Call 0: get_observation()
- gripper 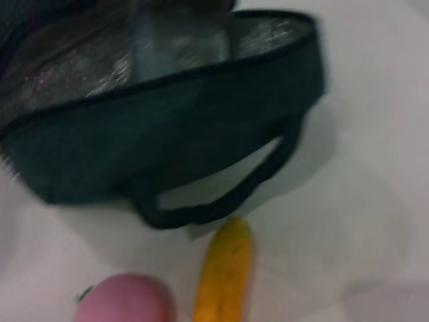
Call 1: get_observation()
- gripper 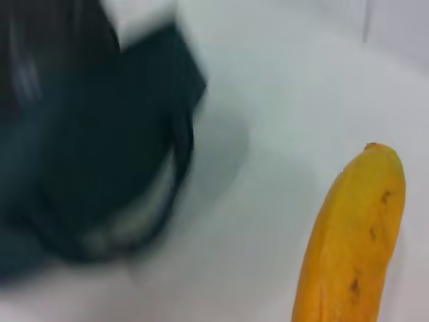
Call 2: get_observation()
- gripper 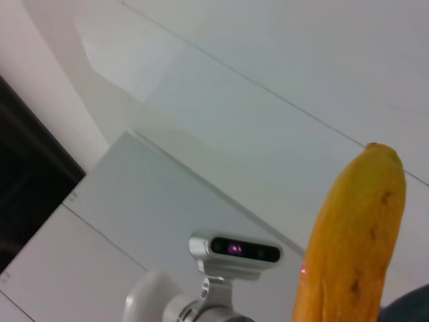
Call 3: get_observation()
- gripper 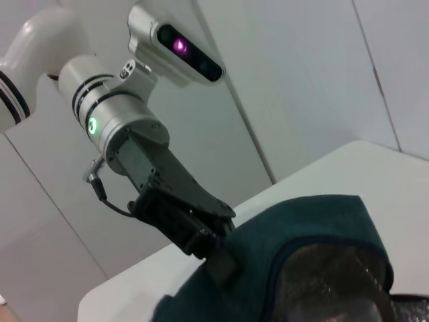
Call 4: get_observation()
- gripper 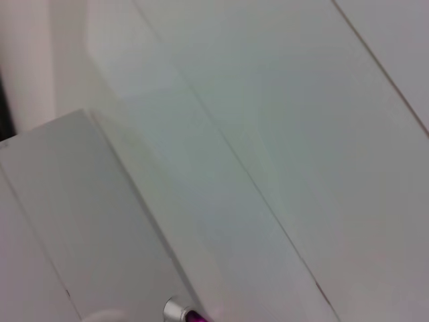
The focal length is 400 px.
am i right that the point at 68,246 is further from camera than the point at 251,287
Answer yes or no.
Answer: yes
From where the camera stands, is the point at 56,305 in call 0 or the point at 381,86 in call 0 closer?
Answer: the point at 56,305 in call 0
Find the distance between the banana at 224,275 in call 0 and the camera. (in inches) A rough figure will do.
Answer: 12 inches
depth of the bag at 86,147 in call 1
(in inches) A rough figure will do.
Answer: 9 inches
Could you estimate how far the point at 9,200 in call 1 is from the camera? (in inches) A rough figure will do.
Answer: 9 inches
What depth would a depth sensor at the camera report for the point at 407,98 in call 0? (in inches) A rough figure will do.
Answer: 16 inches
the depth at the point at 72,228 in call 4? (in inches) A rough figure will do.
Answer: 57 inches
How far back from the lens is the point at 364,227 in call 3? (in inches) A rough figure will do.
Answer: 10 inches
